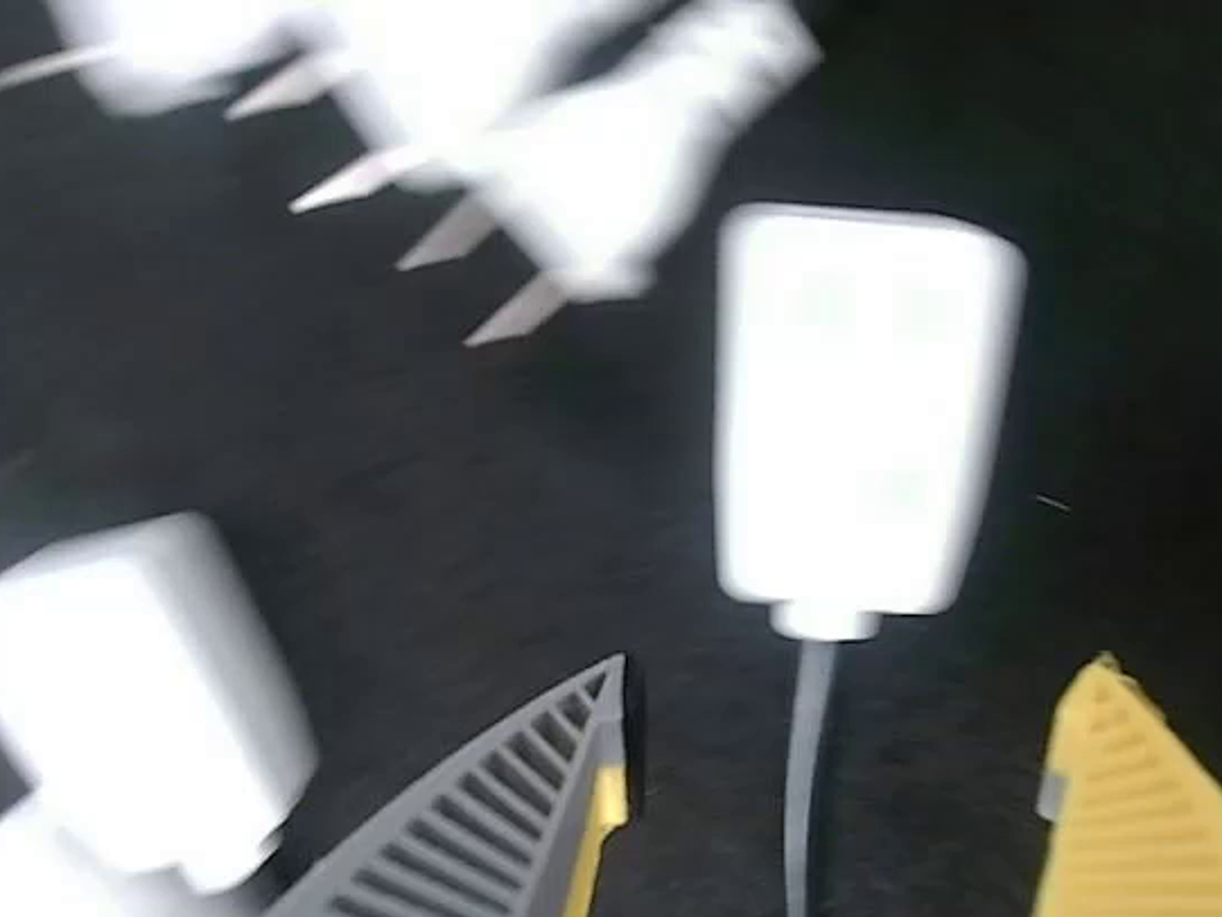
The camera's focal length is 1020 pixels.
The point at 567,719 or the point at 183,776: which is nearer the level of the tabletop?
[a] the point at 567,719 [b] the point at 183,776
b
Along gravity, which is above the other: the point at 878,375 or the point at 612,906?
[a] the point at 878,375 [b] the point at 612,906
a
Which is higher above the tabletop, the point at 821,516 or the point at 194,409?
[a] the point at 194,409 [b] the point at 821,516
b
